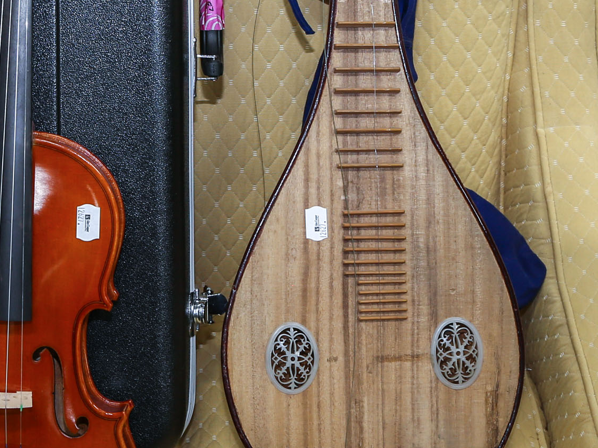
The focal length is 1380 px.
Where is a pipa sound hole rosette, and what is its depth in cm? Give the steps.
Location: (291, 358)
Endpoints: (291, 322), (291, 394)
Size in pixels = 394 - 322 = 72 px
True size ≈ 5.8 cm
Distance = focal length · true size / size in pixels = 1380 · 5.8 / 72 = 111.2 cm
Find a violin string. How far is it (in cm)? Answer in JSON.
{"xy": [3, 162], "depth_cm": 102.0}
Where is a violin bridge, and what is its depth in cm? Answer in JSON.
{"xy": [0, 399], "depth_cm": 99.6}
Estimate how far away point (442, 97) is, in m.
1.263
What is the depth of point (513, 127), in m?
1.271
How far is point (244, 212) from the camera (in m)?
1.279
